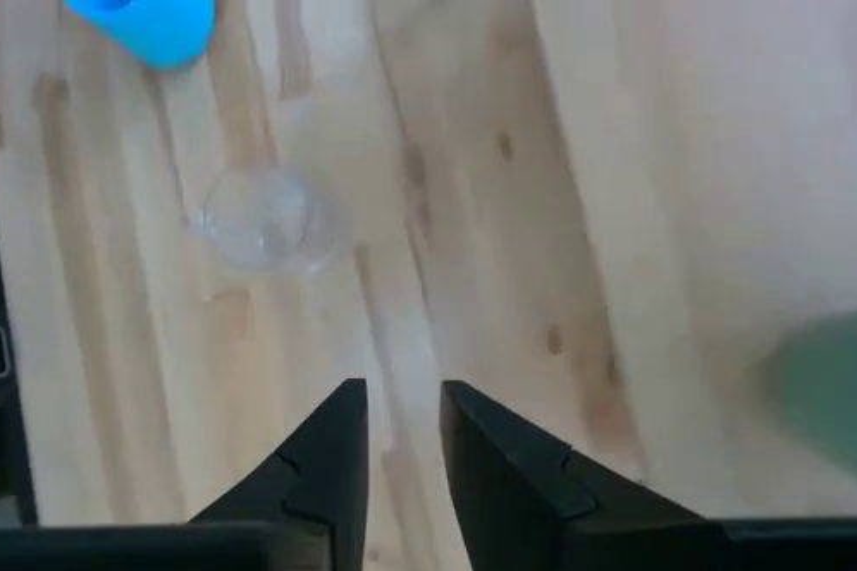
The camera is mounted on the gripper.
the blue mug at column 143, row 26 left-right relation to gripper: left
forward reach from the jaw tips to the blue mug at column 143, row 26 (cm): 36
